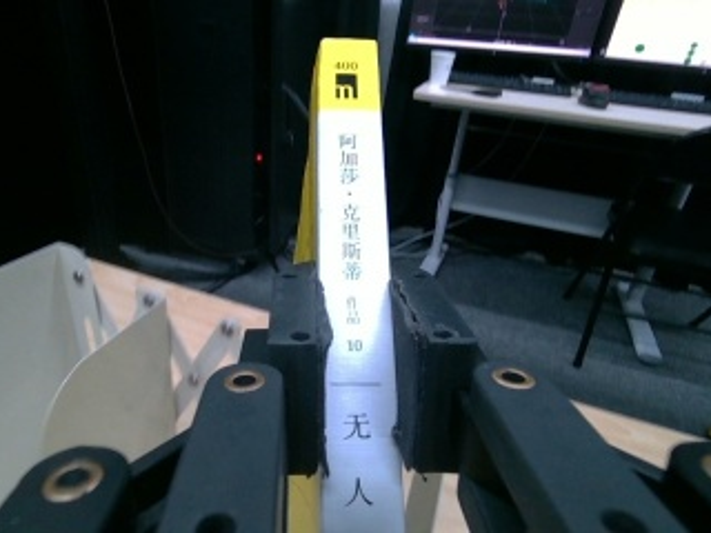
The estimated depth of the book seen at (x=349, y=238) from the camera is 0.1 metres.
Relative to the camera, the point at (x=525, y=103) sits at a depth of 1.5 metres.
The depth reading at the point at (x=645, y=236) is 1.5 metres.
